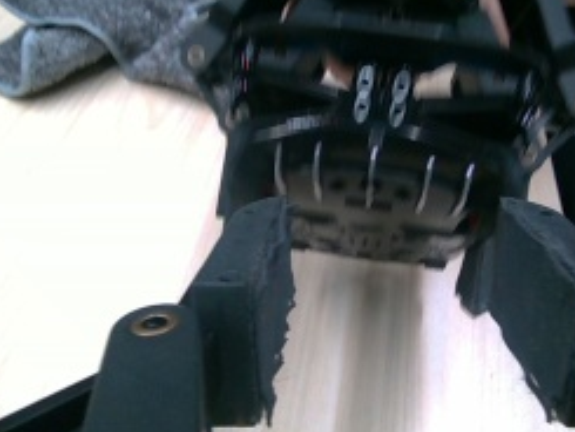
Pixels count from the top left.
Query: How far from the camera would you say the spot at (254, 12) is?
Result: 15.5 centimeters
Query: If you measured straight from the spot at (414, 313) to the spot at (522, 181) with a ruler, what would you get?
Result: 11.4 centimeters
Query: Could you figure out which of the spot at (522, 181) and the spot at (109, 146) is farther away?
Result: the spot at (109, 146)
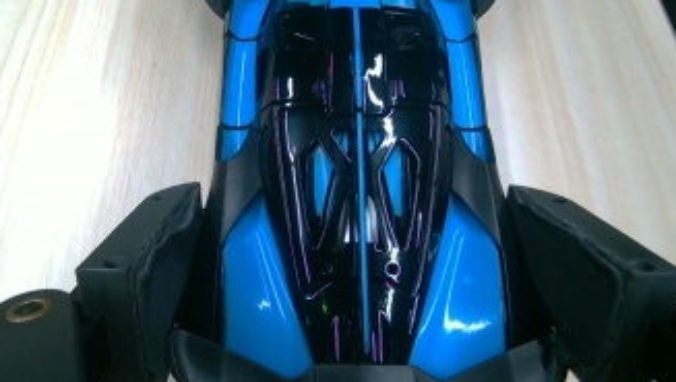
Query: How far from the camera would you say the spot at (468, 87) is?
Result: 9.5 centimeters
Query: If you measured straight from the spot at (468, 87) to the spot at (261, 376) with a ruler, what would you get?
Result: 6.9 centimeters
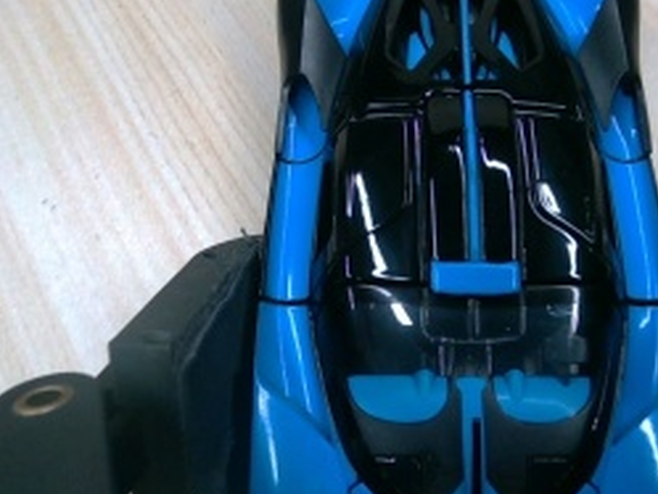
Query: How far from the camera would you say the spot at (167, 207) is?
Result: 12.3 centimeters
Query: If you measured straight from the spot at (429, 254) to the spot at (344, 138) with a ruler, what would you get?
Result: 2.1 centimeters
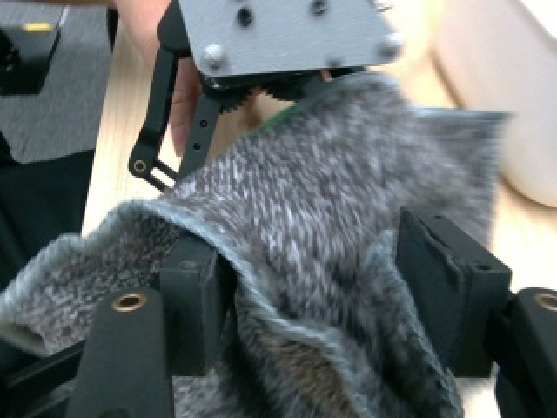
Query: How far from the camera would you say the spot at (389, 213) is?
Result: 13.8 centimeters
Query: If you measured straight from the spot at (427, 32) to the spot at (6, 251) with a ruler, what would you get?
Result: 35.8 centimeters
